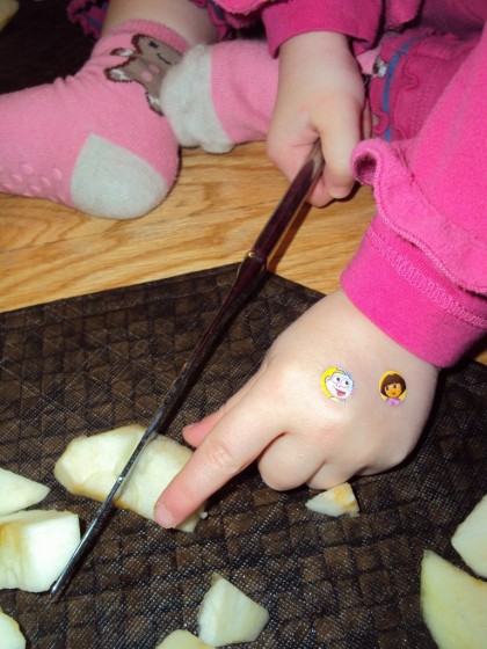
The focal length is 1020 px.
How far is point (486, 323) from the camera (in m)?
0.326
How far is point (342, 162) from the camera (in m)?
0.375
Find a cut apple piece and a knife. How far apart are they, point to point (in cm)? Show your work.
Cut apple piece: at (111, 459), depth ≈ 33.2 cm
Knife: at (210, 335), depth ≈ 34.6 cm
Gap in the image plane ≈ 5.1 cm
Depth gap = 34.6 − 33.2 = 1.4 cm
Total distance = √(gap in the image plane² + depth gap²) = √(5.1² + 1.4²) = 5.3 cm
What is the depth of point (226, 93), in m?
0.418
